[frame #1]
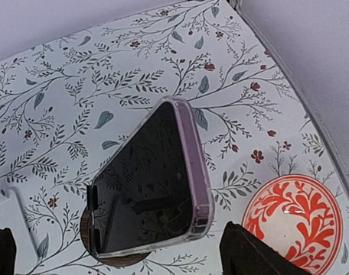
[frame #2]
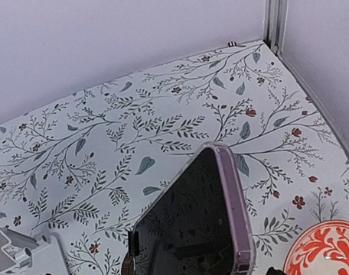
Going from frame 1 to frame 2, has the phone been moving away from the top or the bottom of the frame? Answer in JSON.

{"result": "the top"}

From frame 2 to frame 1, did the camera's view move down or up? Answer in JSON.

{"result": "down"}

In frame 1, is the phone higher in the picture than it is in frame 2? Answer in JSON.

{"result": "yes"}

